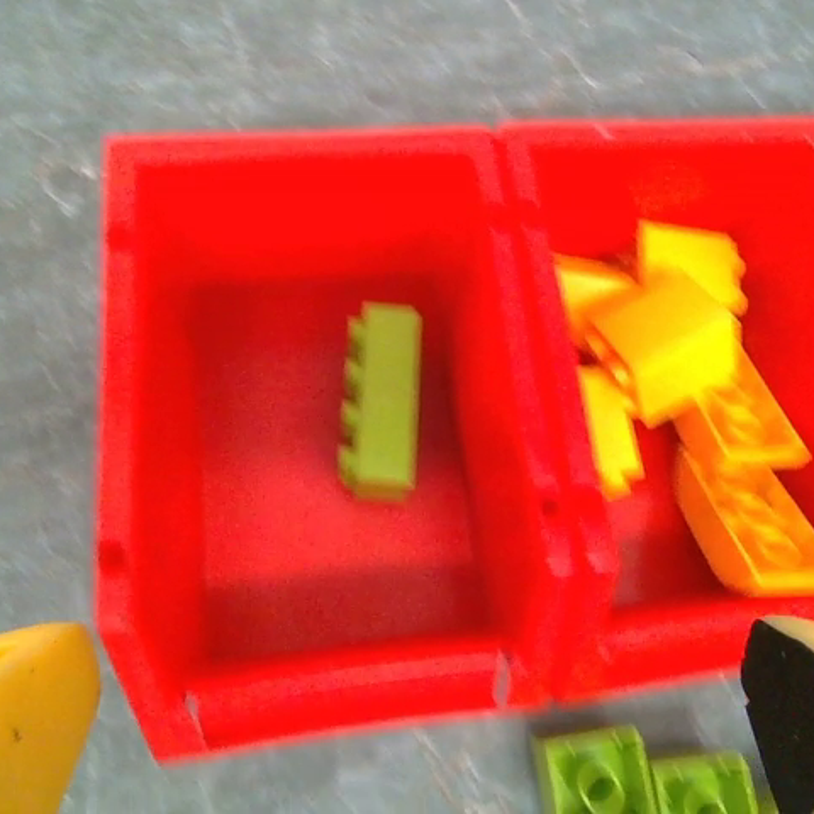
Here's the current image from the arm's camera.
Which way, left or right, would I slide the gripper in a photo edit to move it away from the small green lego at 704,784?
left
A stop to keep the small green lego at 704,784 from being dragged toward the gripper should go on which side of the small green lego at 704,784, left or right, in the camera's view?
left
Suppose the image is mirrored so that its left and right trade places. Is the red tray at 273,606 then on the left or right side?
right
